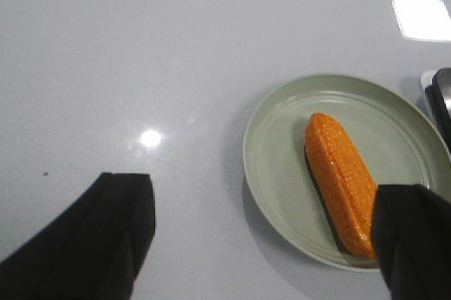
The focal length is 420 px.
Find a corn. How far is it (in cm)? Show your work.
Position in the image: (347, 186)
Opposite edges: (321, 194), (370, 174)
Apparent size = √((370 - 321)² + (194 - 174)²) = 53 px
Physical size ≈ 4.4 cm
Depth = focal length × physical size / apparent size = 420 × 4.4 / 53 = 34.9 cm
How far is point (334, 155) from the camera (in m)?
0.360
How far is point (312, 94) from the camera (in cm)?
42.9
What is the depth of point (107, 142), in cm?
37.9
